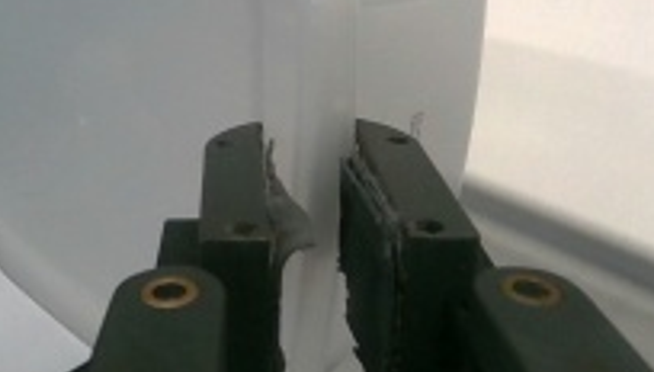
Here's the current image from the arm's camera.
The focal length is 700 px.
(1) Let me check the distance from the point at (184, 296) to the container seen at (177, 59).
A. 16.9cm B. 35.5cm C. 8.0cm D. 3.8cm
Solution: C.
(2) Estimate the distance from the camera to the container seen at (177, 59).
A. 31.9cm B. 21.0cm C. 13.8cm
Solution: C.
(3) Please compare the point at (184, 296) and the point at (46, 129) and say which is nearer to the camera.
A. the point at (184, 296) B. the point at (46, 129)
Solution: A.
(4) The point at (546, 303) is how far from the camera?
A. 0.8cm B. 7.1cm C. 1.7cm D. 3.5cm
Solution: B.
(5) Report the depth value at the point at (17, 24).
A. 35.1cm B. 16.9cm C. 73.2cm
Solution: B.
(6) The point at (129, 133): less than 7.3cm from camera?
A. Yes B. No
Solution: B.
